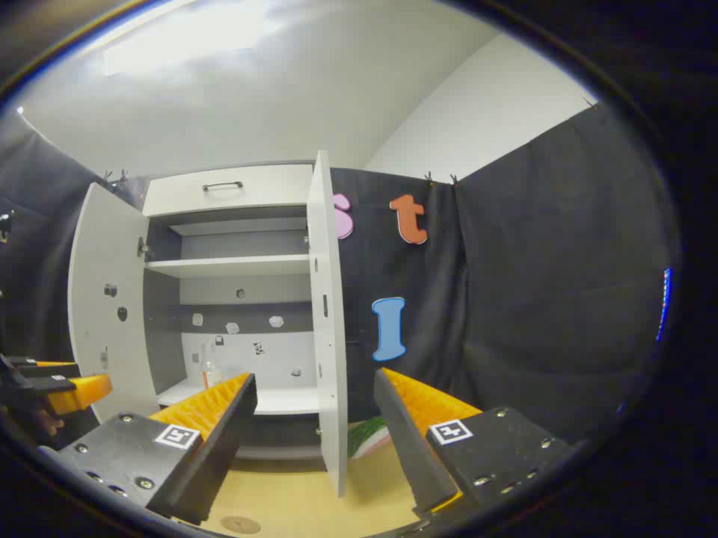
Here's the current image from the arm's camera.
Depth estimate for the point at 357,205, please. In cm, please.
about 108.2 cm
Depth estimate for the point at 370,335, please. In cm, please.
about 99.4 cm
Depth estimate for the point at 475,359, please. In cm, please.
about 106.5 cm
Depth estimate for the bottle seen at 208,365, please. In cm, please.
about 67.6 cm
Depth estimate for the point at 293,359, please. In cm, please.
about 79.4 cm
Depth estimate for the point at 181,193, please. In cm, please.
about 50.6 cm
